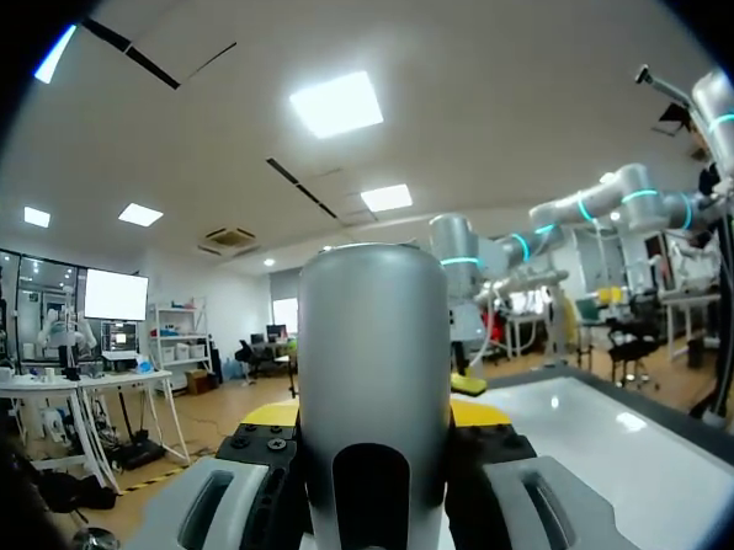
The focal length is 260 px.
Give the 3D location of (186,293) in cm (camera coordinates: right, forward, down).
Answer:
(-347.1, 413.8, 29.9)

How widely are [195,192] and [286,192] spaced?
1.15 m

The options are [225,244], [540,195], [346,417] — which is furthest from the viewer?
[225,244]

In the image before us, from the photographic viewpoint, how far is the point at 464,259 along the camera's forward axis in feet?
1.75

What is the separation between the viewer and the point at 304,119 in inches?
73.48

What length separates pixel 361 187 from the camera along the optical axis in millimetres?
3128

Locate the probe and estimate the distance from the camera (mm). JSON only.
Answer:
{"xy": [375, 356], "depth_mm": 71}

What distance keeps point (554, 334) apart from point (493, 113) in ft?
6.78

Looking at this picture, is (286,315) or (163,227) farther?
(286,315)

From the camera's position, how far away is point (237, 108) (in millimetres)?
1556

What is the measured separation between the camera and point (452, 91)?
1.63m

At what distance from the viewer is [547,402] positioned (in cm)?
42.8

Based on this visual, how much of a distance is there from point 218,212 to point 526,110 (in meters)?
3.74

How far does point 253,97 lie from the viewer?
1497 mm

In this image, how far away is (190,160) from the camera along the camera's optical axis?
1.94 meters

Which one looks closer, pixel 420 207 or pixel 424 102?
pixel 424 102

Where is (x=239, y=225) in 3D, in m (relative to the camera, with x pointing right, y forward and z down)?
(-1.950, 3.615, -0.770)

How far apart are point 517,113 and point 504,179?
4.264ft
